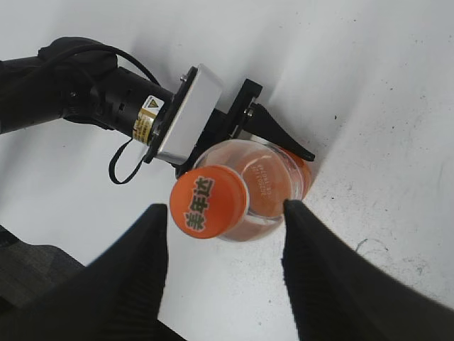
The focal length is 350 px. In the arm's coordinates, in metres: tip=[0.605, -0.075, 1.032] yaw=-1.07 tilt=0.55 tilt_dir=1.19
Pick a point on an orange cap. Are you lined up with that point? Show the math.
Orange cap: at (210, 195)
Spot straight below the gripper: (243, 219)
Error right in the picture ≈ -0.010 m
Error up in the picture ≈ 0.010 m
Picture right, in the arm's axes = (cos(yaw), sin(yaw)) = (cos(-1.07), sin(-1.07)) = (0.480, -0.877)
Picture up, in the arm's axes = (-sin(yaw), cos(yaw)) = (0.877, 0.480)
Move = error right × picture right + error up × picture up = -0.010 × (0.480, -0.877) + 0.010 × (0.877, 0.480) = (0.004, 0.014) m
Target = tip + move = (0.605, -0.075) + (0.004, 0.014) = (0.609, -0.061) m
Length of the move = √(0.004² + 0.014²) = 0.015 m
Lined up (within 0.02 m)? 0.015 < 0.02, so yes
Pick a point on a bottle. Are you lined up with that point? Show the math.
Bottle: at (230, 198)
Spot straight below the gripper: (243, 219)
Error right in the picture ≈ -0.004 m
Error up in the picture ≈ 0.009 m
Picture right, in the arm's axes = (cos(yaw), sin(yaw)) = (cos(-1.07), sin(-1.07)) = (0.480, -0.877)
Picture up, in the arm's axes = (-sin(yaw), cos(yaw)) = (0.877, 0.480)
Move = error right × picture right + error up × picture up = -0.004 × (0.480, -0.877) + 0.009 × (0.877, 0.480) = (0.006, 0.008) m
Target = tip + move = (0.605, -0.075) + (0.006, 0.008) = (0.611, -0.067) m
Length of the move = √(0.006² + 0.008²) = 0.010 m
Lined up (within 0.02 m)? 0.010 < 0.02, so yes
